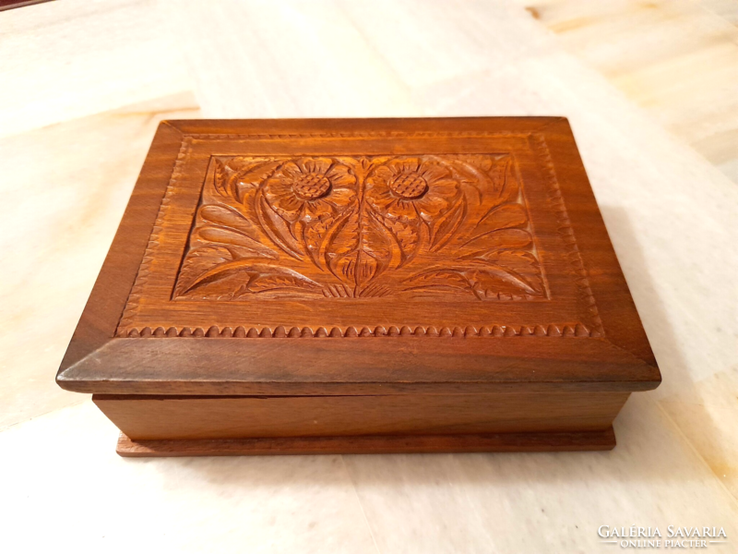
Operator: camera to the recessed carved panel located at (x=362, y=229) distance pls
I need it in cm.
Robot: 32.6cm.
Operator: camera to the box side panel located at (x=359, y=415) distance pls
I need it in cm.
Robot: 31.0cm.
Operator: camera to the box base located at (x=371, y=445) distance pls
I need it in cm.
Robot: 32.0cm.
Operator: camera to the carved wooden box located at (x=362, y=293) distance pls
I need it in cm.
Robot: 30.5cm.
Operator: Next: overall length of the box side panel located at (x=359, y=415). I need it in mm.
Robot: 189mm.
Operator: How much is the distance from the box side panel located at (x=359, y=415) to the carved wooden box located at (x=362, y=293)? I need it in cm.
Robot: 4.5cm.
